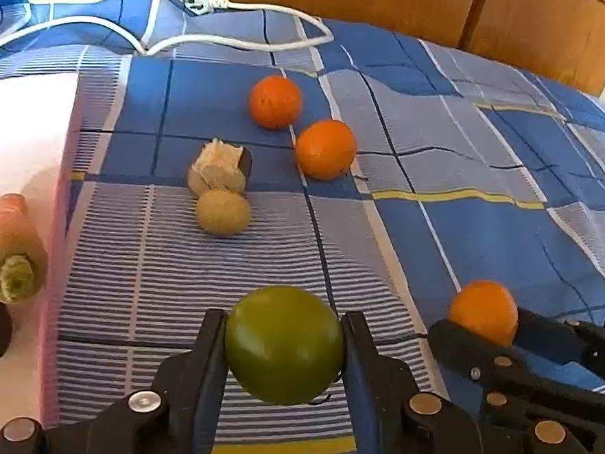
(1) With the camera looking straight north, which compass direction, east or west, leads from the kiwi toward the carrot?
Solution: West.
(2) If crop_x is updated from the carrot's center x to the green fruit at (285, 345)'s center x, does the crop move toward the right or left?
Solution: Right.
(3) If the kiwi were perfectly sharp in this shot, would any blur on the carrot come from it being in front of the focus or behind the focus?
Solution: In front of the focus.
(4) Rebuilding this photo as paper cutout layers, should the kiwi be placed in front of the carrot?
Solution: No.
